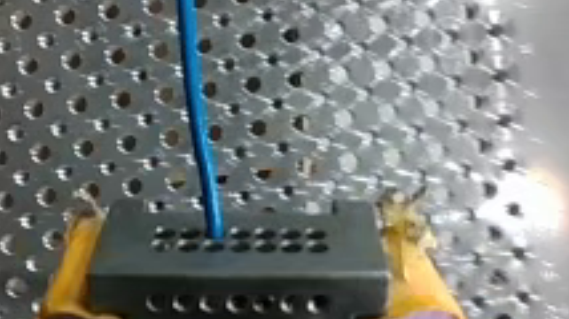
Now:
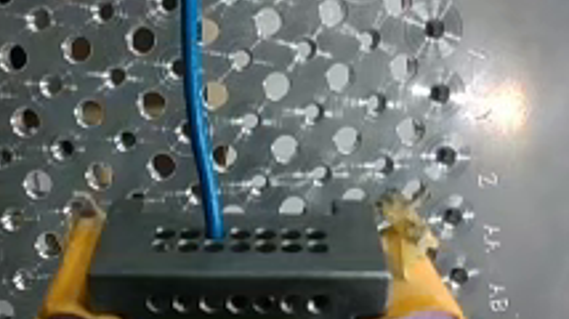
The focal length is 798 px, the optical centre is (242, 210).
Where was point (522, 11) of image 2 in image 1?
[564, 67]
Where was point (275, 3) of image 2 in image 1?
[391, 58]
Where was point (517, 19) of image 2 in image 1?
[561, 72]
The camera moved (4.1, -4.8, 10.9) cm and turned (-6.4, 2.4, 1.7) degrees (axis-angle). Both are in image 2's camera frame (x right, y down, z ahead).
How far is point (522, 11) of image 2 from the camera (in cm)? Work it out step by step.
In image 1: (564, 67)
Lens distortion: small
With the camera's turn undone = (564, 67) rotated by (6.4, -2.4, -1.7) degrees = (528, -33)
Disparity in y = -33 − 11 = -44 px
Pixels from centre = -33 − 210 = -243 px
Depth = (focal length × move down − pixels from centre × move ahead) ÷ disparity = (798 × (-4.8) − (-243) × 10.9) ÷ (-44) = (-3830.4 − (-2648.7)) ÷ (-44) = -1181.7 ÷ (-44) = 26.9 cm
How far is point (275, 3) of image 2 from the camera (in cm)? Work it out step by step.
In image 1: (391, 58)
Lens distortion: small
With the camera's turn undone = (391, 58) rotated by (6.4, -2.4, -1.7) degrees = (354, -39)
Disparity in x = 354 − 275 = 79 px
Pixels from centre = 354 − 242 = 112 px
Depth = (focal length × move right − pixels from centre × move ahead) ÷ disparity = (798 × 4.1 − 112 × 10.9) ÷ 79 = (3271.8 − 1220.8) ÷ 79 = 2051 ÷ 79 = 26.0 cm
